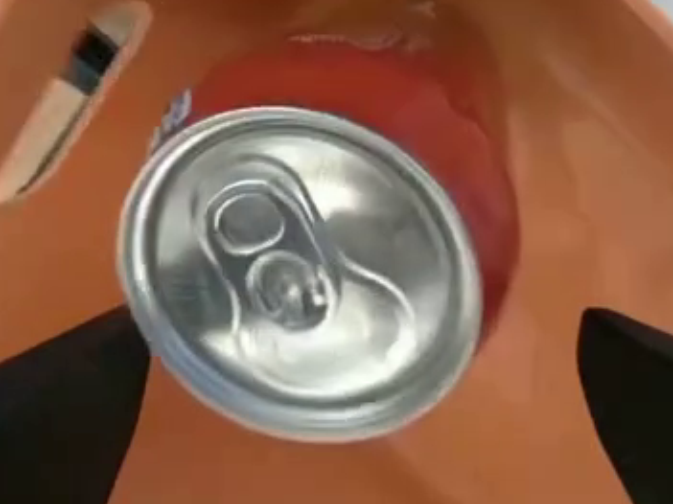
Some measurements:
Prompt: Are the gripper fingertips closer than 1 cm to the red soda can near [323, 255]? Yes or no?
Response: No

